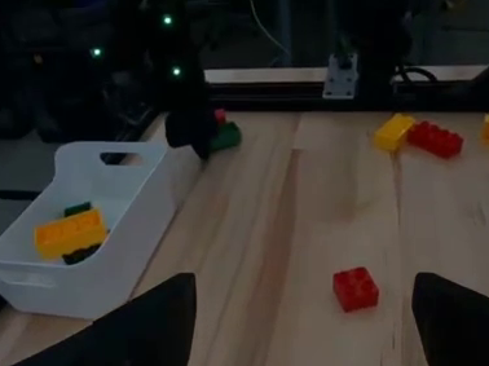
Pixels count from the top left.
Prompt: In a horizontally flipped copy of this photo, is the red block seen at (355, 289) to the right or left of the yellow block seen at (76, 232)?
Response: left

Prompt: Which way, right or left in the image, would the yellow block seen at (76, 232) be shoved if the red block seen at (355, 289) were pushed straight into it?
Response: left

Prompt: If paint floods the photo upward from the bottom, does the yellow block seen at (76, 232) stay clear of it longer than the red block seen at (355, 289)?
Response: yes

